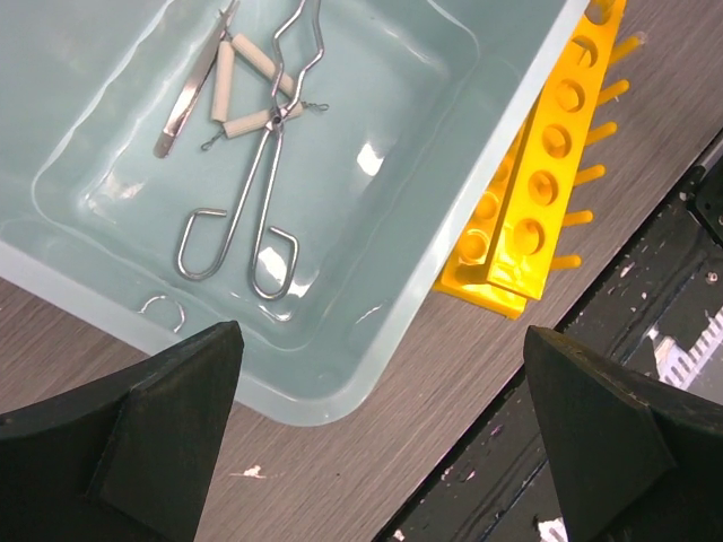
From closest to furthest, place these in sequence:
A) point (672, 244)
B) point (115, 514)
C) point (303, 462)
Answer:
1. point (115, 514)
2. point (303, 462)
3. point (672, 244)

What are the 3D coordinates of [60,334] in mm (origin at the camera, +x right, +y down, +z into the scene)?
(-188, 40, 314)

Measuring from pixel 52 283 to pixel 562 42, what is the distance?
9.85 inches

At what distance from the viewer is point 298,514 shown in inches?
13.45

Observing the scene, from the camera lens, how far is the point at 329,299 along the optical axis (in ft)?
1.100

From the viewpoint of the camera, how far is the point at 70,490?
0.072 metres

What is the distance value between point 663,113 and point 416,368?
12.84 inches

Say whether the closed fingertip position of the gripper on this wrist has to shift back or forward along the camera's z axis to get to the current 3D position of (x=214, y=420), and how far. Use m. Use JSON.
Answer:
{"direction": "back", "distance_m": 0.021}

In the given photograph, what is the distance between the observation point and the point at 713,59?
443 millimetres

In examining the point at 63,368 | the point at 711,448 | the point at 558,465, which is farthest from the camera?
the point at 63,368

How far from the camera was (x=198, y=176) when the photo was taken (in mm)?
333

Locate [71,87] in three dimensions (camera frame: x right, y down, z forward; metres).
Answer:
(-0.150, -0.095, 0.260)

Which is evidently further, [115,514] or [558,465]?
[558,465]

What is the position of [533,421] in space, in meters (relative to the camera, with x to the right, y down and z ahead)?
(0.139, 0.122, 0.384)

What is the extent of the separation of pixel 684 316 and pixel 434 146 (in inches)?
11.27

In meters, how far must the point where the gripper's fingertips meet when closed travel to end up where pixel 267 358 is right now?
0.111

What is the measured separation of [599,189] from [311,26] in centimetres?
26.9

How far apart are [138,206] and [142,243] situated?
2.4 centimetres

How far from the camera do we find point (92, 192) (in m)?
0.316

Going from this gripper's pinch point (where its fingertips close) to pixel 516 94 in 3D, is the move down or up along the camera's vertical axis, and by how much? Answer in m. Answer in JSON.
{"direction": "up", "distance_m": 0.103}

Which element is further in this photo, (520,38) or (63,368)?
(63,368)

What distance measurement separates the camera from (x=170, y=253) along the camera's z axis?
0.326 meters

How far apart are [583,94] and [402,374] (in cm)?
22.8

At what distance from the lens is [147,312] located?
199 mm

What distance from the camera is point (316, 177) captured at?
13.78 inches

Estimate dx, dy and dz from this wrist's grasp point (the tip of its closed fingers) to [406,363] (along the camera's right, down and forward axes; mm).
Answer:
(28, 50, 214)

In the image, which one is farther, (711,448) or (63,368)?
(63,368)
